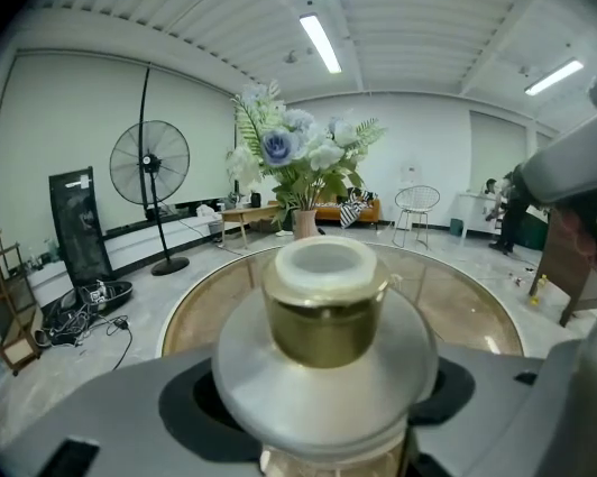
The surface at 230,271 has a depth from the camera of 40.2 centimeters.
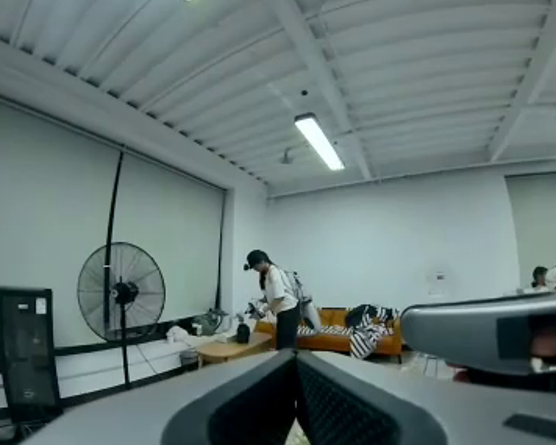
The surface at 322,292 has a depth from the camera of 366.3 centimeters.
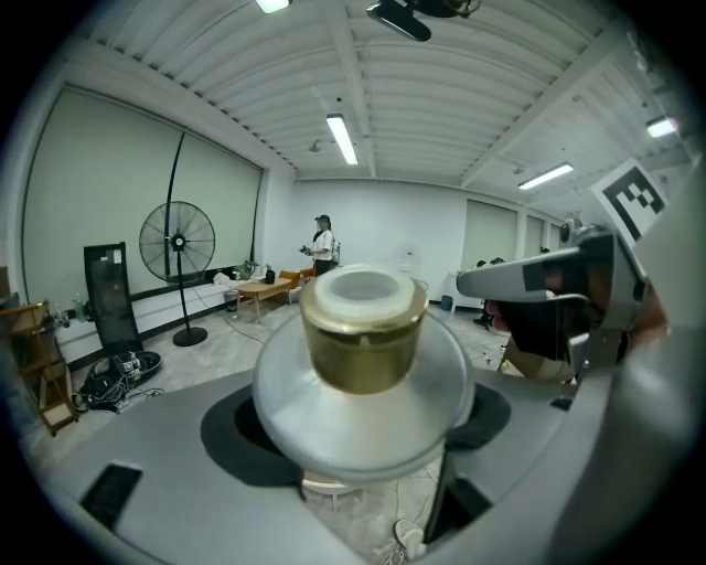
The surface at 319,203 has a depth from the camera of 361.8 centimeters.
